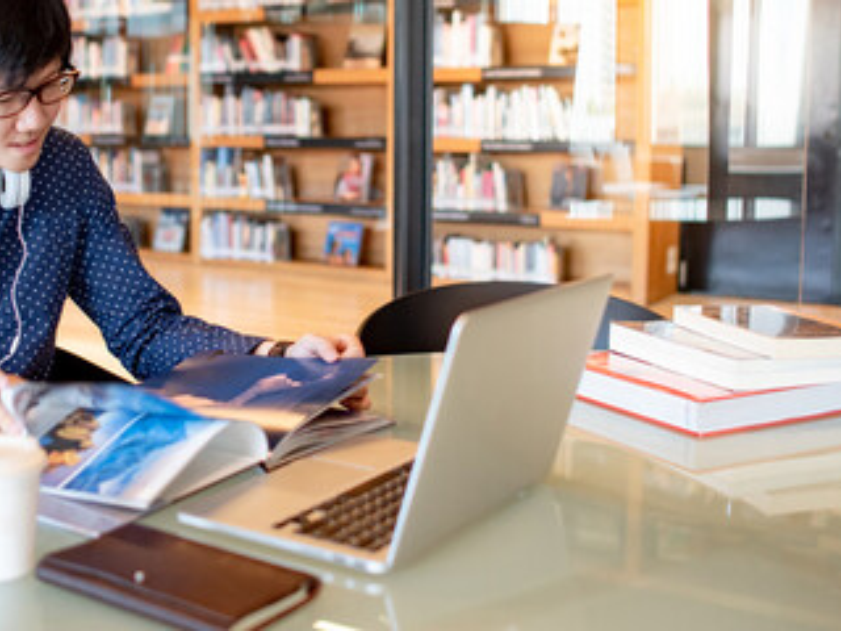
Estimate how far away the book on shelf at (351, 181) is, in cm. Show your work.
Endpoints: (354, 153), (354, 204)
Actual size ≈ 23.8 cm
Size in pixels = 204 - 153 = 51 px
Focal length ≈ 1290 px
Depth = focal length · actual size / size in pixels = 1290 · 23.8 / 51 = 602.0 cm
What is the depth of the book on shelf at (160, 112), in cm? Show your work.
Endpoints: (162, 93), (162, 137)
Actual size ≈ 22.1 cm
Size in pixels = 137 - 93 = 44 px
Depth = focal length · actual size / size in pixels = 1290 · 22.1 / 44 = 647.9 cm
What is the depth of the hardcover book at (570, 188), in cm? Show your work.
Endpoints: (563, 163), (564, 209)
Actual size ≈ 15.8 cm
Size in pixels = √((564 - 563)² + (209 - 163)²) = 46 px
Depth = focal length · actual size / size in pixels = 1290 · 15.8 / 46 = 443.1 cm
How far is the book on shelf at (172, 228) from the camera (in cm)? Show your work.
Endpoints: (170, 209), (170, 253)
Actual size ≈ 22.7 cm
Size in pixels = 253 - 209 = 44 px
Depth = focal length · actual size / size in pixels = 1290 · 22.7 / 44 = 665.5 cm
